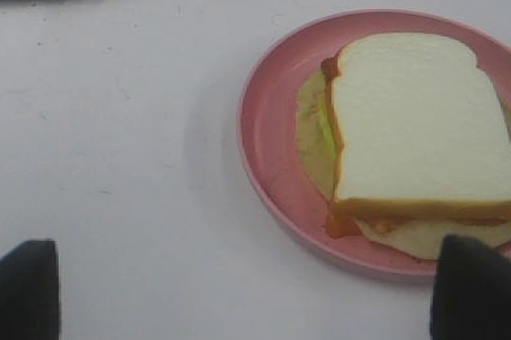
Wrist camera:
- forward reach from the fingertips to the round pink plate at <273, 107>: 12.0 inches
- the round pink plate at <273, 107> left/right from fingers: 0.9 inches to the right
